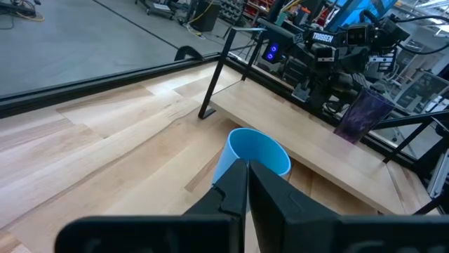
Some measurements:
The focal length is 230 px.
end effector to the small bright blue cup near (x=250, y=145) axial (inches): 6.2
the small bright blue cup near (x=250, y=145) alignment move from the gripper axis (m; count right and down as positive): [0.018, 0.058]
